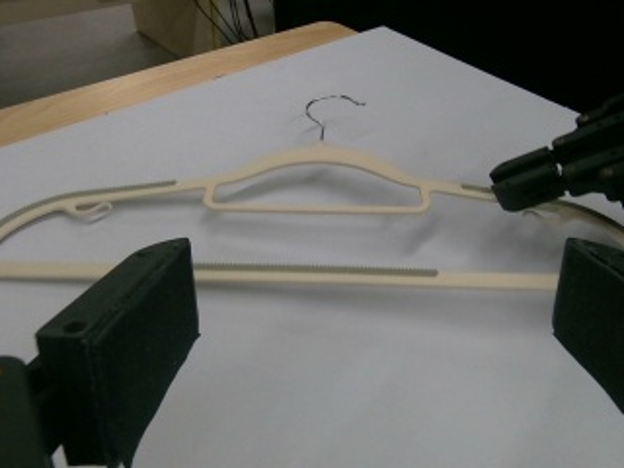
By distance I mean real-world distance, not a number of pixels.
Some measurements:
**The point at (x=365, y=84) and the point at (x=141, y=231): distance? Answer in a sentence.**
The estimated distance from the point at (x=141, y=231) to the point at (x=365, y=84) is 291 mm.

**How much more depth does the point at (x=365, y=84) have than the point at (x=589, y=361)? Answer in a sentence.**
In this image, the point at (x=365, y=84) is behind the point at (x=589, y=361) by roughly 377 mm.

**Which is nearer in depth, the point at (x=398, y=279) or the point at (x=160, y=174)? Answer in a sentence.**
Of the two, the point at (x=398, y=279) and the point at (x=160, y=174), the one nearest the camera is the point at (x=398, y=279).

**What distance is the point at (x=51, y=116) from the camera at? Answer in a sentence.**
The distance between the lens and the point at (x=51, y=116) is 409 mm.

